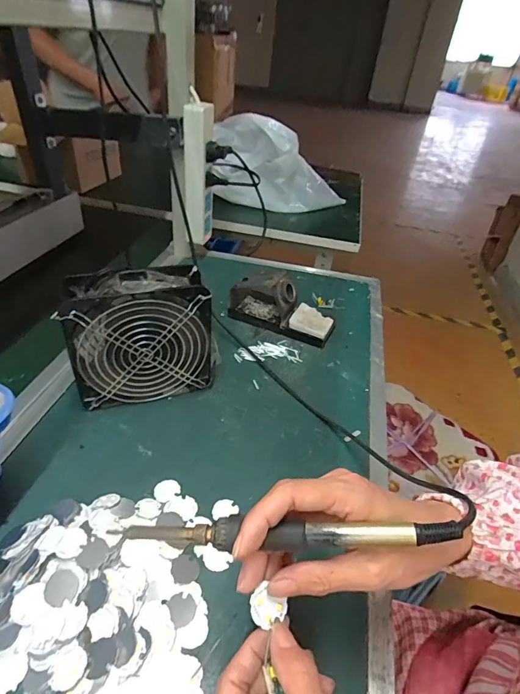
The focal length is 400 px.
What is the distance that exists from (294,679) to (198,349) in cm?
31.9

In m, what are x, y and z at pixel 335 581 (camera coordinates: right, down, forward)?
(0.044, 0.135, 0.233)

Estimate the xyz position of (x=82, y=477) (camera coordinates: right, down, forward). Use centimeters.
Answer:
(-17.6, 12.9, 39.9)

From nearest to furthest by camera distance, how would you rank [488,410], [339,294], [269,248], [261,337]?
[261,337] < [339,294] < [269,248] < [488,410]

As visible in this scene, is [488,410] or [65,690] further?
[488,410]

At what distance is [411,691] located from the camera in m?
0.383

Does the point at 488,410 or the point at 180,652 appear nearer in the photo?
the point at 180,652

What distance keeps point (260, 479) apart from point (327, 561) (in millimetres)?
182

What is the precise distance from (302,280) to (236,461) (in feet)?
1.359

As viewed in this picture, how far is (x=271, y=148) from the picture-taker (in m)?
0.922

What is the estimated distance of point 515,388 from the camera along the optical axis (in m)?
1.770

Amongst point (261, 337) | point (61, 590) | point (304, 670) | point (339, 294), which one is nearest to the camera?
point (304, 670)

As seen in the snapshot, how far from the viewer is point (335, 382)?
0.543 metres

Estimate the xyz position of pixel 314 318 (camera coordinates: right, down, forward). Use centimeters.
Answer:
(8.3, -4.3, 61.3)

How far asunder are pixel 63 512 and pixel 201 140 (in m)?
0.555

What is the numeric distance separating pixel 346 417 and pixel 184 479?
0.207m

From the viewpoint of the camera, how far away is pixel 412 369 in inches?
69.64

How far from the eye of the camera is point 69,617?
29.7 centimetres

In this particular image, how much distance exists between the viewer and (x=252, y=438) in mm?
458

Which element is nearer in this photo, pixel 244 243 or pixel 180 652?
pixel 180 652

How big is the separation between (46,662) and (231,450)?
22.6 centimetres

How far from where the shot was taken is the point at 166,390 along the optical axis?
1.575 ft

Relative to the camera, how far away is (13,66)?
604 mm
